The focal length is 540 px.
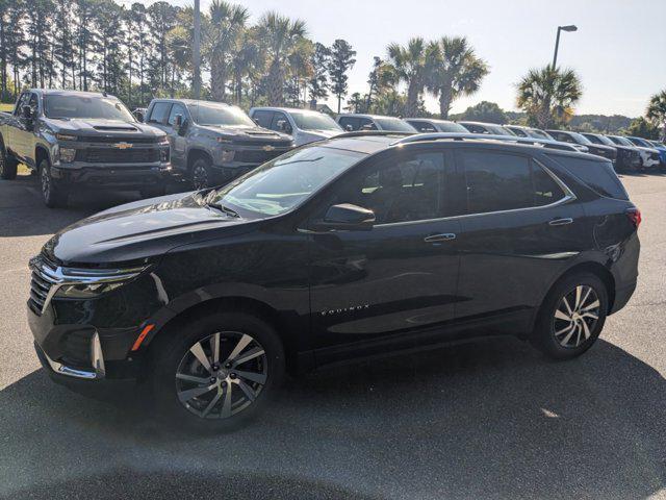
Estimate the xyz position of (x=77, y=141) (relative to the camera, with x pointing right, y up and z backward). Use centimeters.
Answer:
(-410, 175, -865)

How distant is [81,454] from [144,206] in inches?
69.7

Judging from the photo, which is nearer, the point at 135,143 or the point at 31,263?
the point at 31,263

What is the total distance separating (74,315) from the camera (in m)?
2.79

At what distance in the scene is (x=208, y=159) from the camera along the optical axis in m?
10.9

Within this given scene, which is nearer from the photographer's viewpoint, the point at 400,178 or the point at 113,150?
the point at 400,178

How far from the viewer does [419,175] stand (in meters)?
3.65

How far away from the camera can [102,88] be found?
68.8 metres

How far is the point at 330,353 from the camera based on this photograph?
331cm

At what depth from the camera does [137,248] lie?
286 centimetres

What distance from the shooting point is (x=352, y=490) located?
2672 mm

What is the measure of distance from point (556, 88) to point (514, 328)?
31231 millimetres

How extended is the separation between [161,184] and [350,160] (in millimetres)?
6763

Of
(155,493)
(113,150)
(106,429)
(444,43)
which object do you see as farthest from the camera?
(444,43)

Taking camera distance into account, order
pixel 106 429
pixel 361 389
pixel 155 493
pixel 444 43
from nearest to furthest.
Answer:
pixel 155 493 → pixel 106 429 → pixel 361 389 → pixel 444 43

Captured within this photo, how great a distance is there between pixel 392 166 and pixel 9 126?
34.6ft

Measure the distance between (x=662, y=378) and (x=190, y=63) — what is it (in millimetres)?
32206

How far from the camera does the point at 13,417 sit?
3.12 meters

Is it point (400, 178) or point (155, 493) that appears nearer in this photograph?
point (155, 493)

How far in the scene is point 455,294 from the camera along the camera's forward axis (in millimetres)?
3656

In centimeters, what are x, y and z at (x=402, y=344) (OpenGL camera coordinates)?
(46, -62, -355)

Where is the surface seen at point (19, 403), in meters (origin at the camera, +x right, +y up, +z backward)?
(-1.90, -0.93, -3.26)

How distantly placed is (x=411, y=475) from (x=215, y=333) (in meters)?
1.28
